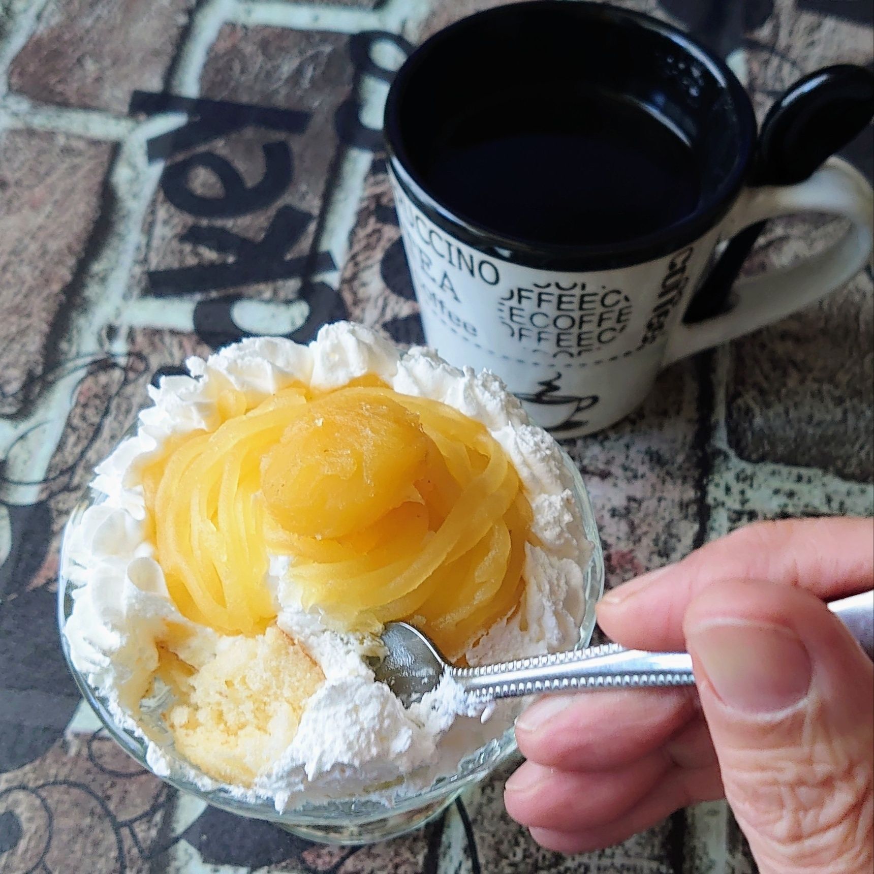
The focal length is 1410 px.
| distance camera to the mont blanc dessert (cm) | 27 |
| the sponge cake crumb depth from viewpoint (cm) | 27 |
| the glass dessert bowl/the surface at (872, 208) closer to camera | glass dessert bowl |
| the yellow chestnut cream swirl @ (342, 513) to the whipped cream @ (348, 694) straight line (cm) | 3 |
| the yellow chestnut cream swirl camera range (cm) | 26 |
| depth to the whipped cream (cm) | 26 |
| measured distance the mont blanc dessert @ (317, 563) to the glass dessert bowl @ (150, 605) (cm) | 3 |
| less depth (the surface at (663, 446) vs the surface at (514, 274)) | surface at (514, 274) |
